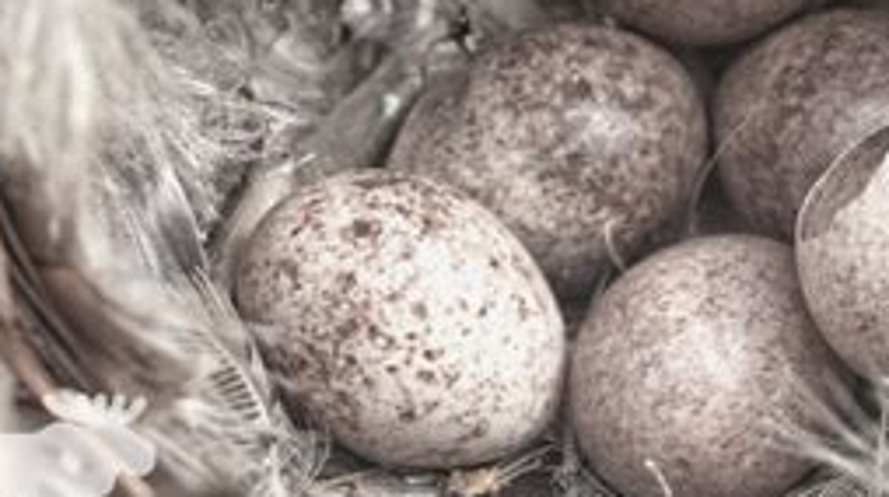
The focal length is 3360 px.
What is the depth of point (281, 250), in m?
0.168
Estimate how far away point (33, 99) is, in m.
0.140
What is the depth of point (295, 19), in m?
0.189
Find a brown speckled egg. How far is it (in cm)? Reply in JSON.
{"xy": [404, 320], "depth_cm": 16.6}
